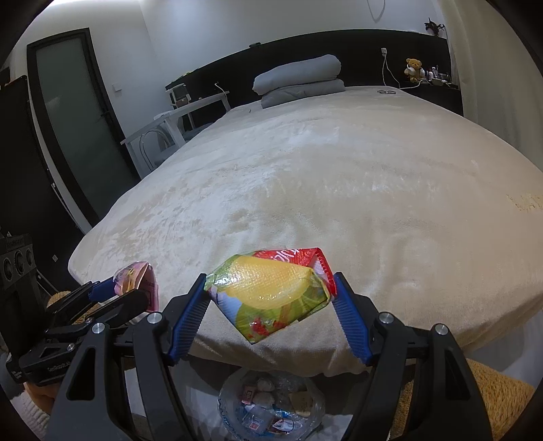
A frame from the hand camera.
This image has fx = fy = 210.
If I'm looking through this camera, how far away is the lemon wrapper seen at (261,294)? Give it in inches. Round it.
roughly 4 in
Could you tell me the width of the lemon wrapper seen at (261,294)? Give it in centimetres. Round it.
roughly 5 cm
